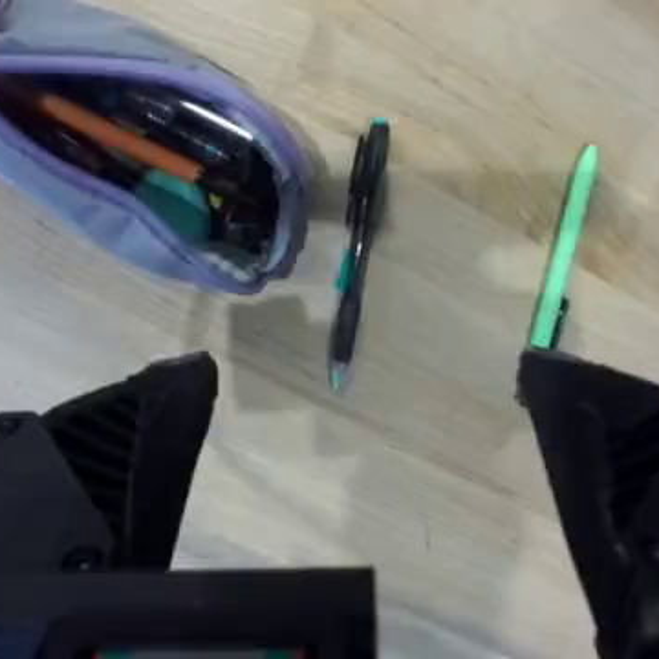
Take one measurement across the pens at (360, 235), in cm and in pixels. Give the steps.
Actual span ≈ 14.8 cm
Endpoints: (339, 391), (376, 117)
Apparent span = √((376 - 339)² + (391 - 117)²) = 276 px
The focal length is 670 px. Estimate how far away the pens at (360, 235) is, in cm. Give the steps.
Depth = focal length · actual span / apparent span = 670 · 14.8 / 276 = 35.9 cm
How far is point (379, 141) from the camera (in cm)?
34.4
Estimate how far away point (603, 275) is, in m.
0.37
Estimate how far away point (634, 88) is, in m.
0.36
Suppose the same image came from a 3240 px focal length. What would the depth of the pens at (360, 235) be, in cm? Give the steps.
Depth = focal length · actual span / apparent span = 3240 · 14.8 / 276 = 173.7 cm
